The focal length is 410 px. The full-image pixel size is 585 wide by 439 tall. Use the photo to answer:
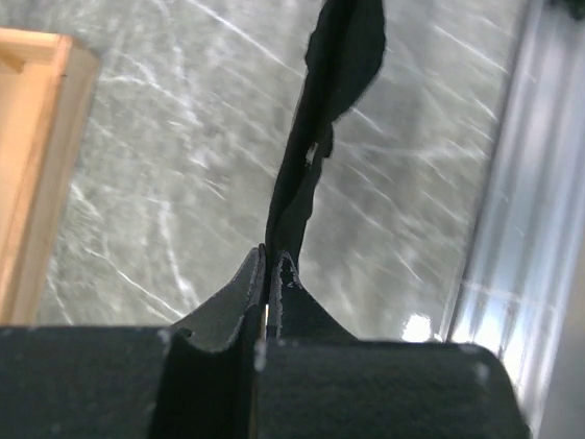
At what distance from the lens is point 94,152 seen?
462 mm

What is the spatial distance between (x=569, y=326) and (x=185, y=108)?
446 mm

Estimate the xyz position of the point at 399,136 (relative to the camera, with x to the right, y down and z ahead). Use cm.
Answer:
(11.2, -8.7, 42.3)

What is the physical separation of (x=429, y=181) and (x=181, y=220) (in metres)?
0.262

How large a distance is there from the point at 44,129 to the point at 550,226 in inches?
20.27

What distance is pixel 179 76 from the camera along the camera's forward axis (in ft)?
1.515

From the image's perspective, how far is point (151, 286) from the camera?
434 mm

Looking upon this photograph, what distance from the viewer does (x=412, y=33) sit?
435 millimetres

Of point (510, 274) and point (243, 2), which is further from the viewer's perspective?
point (243, 2)

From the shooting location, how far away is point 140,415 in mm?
32

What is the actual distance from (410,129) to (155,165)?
0.278m

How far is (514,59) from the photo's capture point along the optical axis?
41.9cm

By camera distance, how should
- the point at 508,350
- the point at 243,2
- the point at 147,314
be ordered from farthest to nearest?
the point at 243,2 > the point at 147,314 > the point at 508,350

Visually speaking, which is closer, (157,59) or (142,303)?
(142,303)

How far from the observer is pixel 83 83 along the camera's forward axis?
454mm

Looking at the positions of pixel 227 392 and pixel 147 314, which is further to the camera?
pixel 147 314

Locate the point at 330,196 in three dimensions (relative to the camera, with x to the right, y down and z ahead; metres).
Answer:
(0.039, -0.024, 0.423)

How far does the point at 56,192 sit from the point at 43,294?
0.114 meters

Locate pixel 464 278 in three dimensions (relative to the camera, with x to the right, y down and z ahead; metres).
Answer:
(0.167, 0.058, 0.397)

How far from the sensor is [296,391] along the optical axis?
3.2cm

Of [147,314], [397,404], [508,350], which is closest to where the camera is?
[397,404]

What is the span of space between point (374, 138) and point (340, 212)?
8.6 cm

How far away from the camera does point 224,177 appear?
1.443 ft
